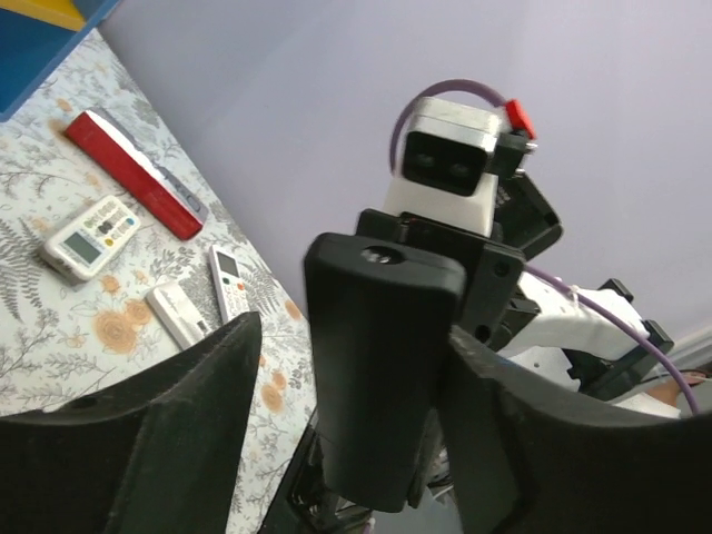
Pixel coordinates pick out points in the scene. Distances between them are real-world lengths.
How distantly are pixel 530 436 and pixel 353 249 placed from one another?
57mm

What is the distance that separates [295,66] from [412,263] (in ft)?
2.338

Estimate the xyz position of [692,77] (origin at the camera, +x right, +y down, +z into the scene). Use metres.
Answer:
(0.503, -0.282, 0.629)

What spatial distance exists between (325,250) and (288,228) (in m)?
0.704

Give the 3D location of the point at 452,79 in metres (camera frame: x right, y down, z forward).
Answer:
(0.166, -0.304, 0.688)

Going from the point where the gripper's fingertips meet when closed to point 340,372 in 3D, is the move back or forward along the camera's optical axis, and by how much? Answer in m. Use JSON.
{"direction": "back", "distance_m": 0.022}

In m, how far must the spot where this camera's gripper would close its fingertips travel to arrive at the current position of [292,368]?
0.517

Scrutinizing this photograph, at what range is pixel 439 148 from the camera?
208 mm

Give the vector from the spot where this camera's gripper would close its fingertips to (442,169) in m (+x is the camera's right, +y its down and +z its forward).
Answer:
(0.049, -0.069, 0.070)

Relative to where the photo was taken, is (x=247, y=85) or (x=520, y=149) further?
(x=247, y=85)

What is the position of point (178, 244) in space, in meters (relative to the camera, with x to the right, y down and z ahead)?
(-0.224, -0.036, 0.577)

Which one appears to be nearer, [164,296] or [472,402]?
[472,402]

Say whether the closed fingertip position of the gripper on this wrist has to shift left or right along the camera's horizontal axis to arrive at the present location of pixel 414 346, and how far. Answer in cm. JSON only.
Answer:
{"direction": "right", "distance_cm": 1.9}

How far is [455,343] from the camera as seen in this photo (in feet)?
0.379

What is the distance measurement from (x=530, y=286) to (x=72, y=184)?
0.482m

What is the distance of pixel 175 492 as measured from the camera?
80 mm

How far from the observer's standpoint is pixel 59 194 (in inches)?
17.61

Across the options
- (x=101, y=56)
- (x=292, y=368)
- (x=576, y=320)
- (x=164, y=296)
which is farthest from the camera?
(x=101, y=56)

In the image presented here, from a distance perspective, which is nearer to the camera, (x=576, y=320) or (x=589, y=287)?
(x=576, y=320)

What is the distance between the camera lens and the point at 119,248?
446 millimetres

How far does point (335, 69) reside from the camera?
0.716 metres

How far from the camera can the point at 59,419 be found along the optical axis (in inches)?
2.22

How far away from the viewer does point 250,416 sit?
1.660 ft

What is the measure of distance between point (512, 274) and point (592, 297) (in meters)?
0.278

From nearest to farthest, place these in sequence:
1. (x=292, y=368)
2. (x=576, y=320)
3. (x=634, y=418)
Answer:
(x=634, y=418)
(x=576, y=320)
(x=292, y=368)

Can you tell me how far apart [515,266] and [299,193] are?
0.607 m

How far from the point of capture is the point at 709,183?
657 millimetres
